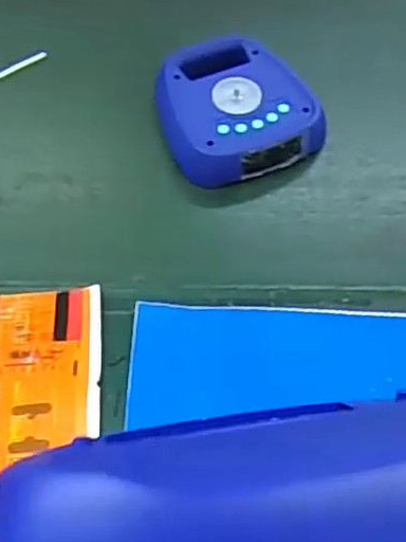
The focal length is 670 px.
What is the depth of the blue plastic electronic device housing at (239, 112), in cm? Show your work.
Edges: (167, 146), (318, 98)
True size ≈ 17.1 cm
Size in pixels = √((318 − 167)² + (146 − 98)²) = 158 px
Depth = focal length × true size ÷ size in pixels = 670 × 17.1 ÷ 158 = 72.5 cm
